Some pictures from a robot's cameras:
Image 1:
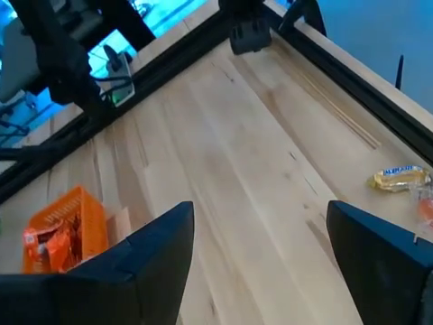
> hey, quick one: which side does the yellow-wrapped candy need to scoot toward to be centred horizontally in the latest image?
left
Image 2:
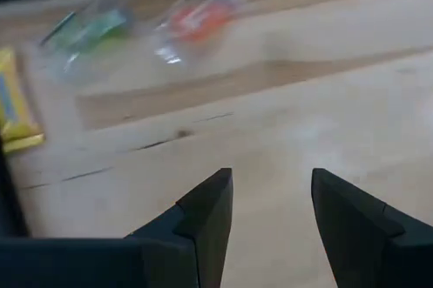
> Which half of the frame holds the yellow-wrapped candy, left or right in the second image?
left
